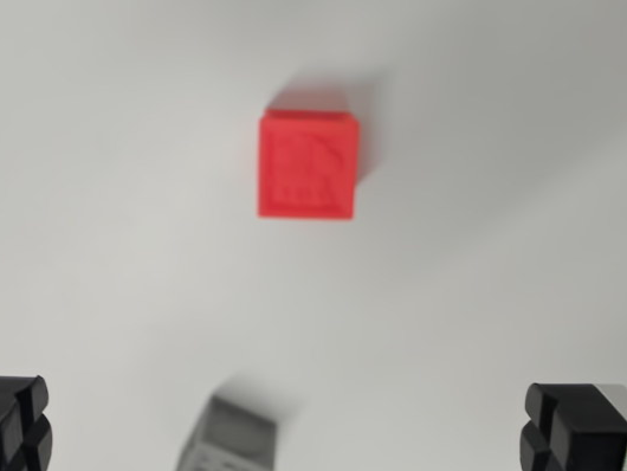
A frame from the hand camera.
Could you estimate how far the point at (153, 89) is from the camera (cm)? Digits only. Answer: 36.0
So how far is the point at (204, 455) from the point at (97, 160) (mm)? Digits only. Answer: 196
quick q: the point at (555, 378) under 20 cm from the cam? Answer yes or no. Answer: No
